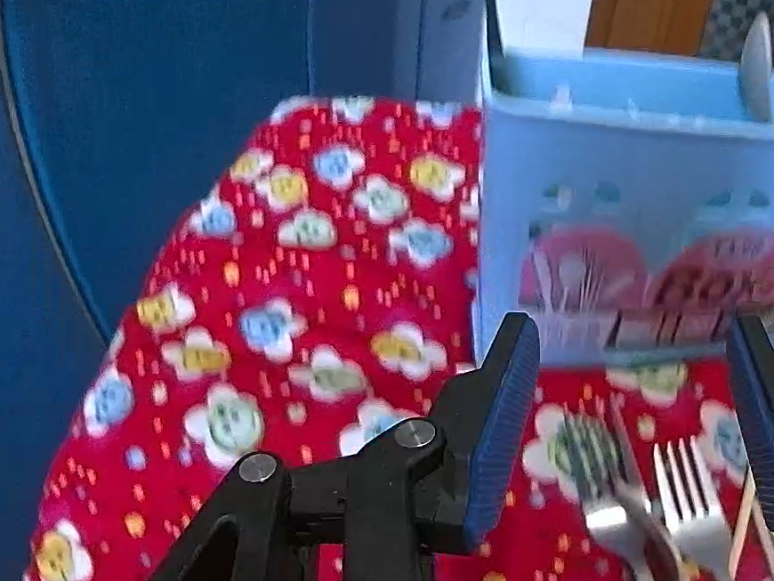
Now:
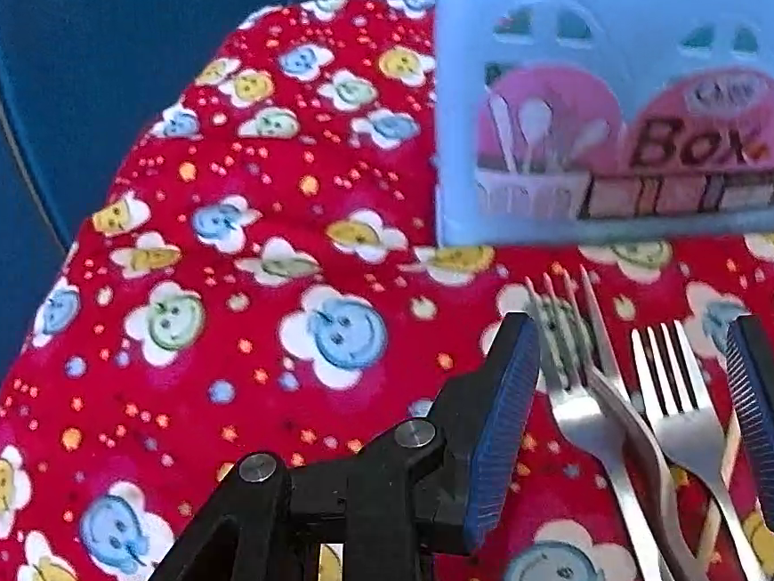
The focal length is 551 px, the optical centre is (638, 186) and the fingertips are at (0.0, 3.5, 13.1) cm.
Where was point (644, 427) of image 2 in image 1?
[663, 532]
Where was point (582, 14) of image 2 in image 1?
[613, 185]
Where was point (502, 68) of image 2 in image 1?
[542, 227]
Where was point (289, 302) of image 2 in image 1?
[345, 415]
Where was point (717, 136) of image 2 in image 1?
[731, 279]
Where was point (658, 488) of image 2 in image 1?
out of view
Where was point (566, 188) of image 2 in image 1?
[596, 323]
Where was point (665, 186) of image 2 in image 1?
[684, 319]
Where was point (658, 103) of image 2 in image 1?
[681, 258]
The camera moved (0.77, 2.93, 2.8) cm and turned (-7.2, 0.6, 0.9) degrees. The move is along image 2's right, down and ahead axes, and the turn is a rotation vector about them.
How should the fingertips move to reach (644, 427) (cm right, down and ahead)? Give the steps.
Same point in image 1: (663, 532)
Lens distortion: too large to triangulate
Depth ≈ 16.1 cm
Right of the camera ≈ 0.2 cm
Down from the camera ≈ 7.5 cm
From the fingertips = (right, down, depth) - fingertips = (0.2, 7.5, 16.1) - (0.0, 3.5, 13.1) = (0.2, 4.0, 3.0) cm
Is that point where the fingertips would close? no
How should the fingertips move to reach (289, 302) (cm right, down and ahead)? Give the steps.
Same point in image 1: (345, 415)
Lens distortion: too large to triangulate
Depth ≈ 16.9 cm
Right of the camera ≈ -12.7 cm
Down from the camera ≈ 4.2 cm
From the fingertips = (right, down, depth) - fingertips = (-12.7, 4.2, 16.9) - (0.0, 3.5, 13.1) = (-12.7, 0.7, 3.8) cm
Is that point where the fingertips would close? no
